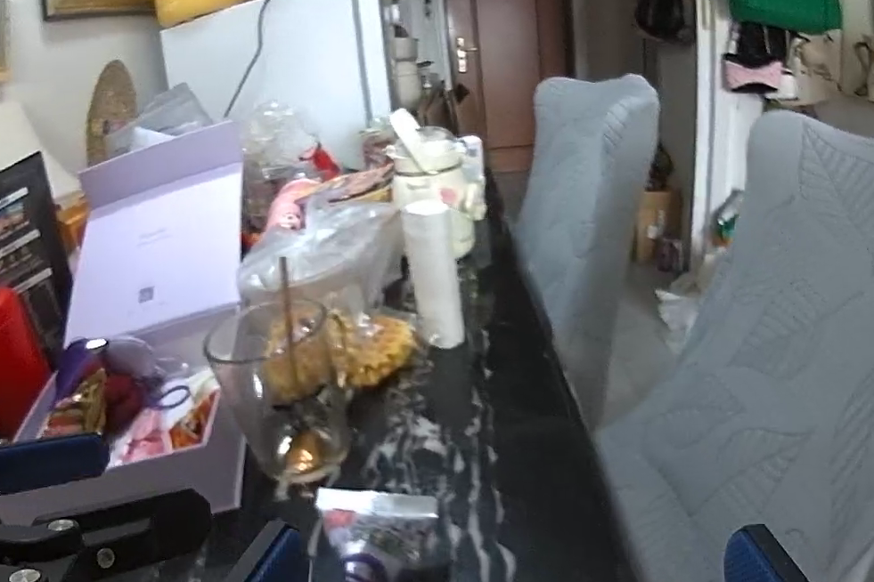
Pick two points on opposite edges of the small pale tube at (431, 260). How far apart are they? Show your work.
Real size ≈ 13.5 cm
Edge pixels: (425, 200), (442, 348)
Apparent size = sqrt((442 - 425)^2 + (348 - 200)^2) = 149 px
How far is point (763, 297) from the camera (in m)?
0.526
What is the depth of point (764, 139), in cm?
51.8
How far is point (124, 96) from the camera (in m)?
0.681
